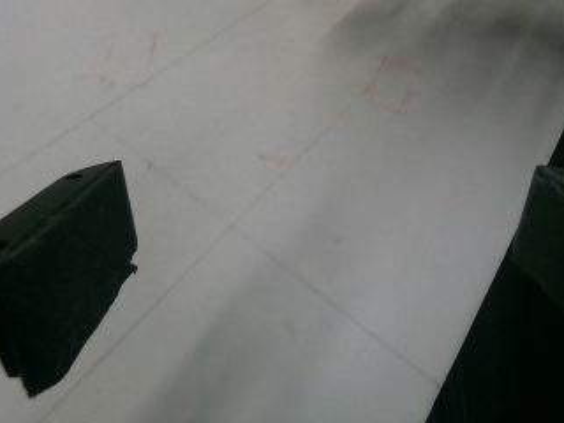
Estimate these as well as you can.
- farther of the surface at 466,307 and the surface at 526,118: the surface at 526,118
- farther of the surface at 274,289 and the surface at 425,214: the surface at 425,214
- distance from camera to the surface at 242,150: 8 in
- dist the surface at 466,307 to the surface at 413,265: 1 in
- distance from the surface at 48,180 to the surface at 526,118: 10 in
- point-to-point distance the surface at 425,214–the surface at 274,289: 3 in
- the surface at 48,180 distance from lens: 7 in
